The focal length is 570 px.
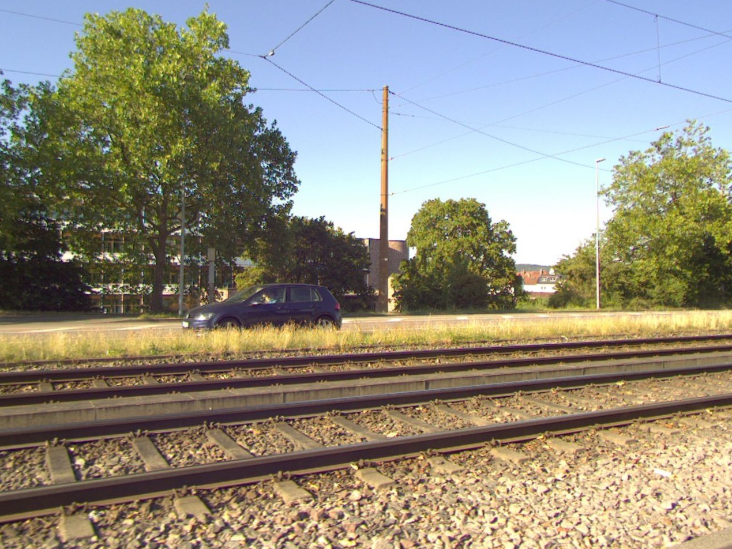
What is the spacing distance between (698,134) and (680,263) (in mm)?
9780

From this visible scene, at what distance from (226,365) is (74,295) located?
2051 cm

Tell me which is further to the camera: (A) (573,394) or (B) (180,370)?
(B) (180,370)

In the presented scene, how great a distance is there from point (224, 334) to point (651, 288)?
43167 millimetres

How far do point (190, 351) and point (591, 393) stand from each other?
6110 mm

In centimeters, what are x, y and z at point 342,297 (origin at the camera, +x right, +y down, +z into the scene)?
(-68, 59, 1532)

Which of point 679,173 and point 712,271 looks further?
point 712,271

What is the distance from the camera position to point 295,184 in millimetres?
29557

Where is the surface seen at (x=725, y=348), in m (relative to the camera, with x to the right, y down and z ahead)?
(6.64, 1.33, 11.51)

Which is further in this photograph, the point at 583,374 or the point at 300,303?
the point at 300,303

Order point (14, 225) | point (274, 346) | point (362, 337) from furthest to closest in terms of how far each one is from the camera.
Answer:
point (14, 225) → point (362, 337) → point (274, 346)

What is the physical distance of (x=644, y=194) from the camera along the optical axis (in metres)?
45.9

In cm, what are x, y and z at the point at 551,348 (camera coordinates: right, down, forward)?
(366, 142, 1192)

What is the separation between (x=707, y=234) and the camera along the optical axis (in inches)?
2101

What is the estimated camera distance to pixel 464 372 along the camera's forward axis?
7.82m

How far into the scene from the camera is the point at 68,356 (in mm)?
8386

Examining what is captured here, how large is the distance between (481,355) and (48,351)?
7.34 m

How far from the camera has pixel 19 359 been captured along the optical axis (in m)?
7.91

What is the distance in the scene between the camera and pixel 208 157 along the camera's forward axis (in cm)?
2530

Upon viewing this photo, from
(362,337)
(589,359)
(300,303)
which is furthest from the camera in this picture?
(300,303)

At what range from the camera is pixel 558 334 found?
14570mm

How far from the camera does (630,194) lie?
4865cm

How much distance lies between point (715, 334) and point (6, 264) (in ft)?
87.2
